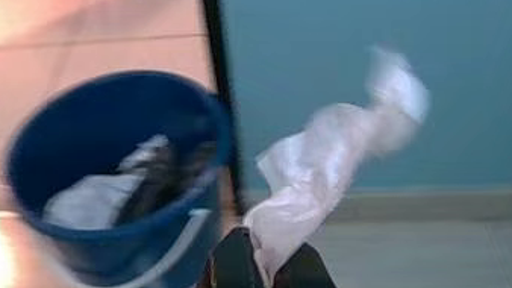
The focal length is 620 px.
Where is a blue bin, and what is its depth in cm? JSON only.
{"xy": [137, 266], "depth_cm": 72.3}
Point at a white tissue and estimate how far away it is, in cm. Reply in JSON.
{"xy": [308, 170], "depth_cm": 10.1}
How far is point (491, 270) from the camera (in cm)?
86.9
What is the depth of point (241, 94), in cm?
81.2
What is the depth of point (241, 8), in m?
0.714
